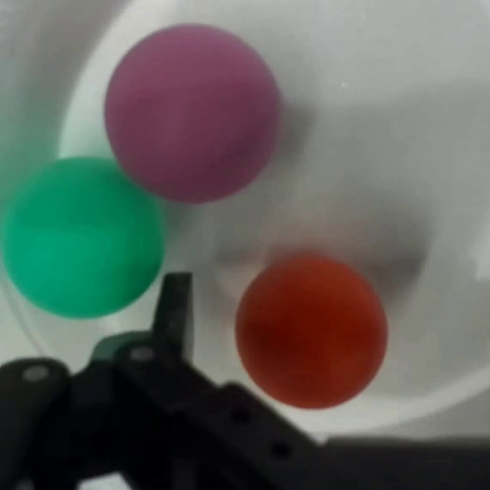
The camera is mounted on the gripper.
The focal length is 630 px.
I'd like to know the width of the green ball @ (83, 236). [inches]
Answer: 1.6
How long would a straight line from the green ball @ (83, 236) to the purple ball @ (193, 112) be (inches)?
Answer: 1.6
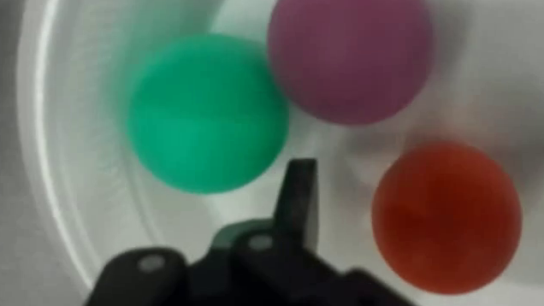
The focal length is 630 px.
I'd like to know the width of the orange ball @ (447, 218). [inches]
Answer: 1.7
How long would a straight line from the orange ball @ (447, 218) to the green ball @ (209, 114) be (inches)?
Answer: 2.7
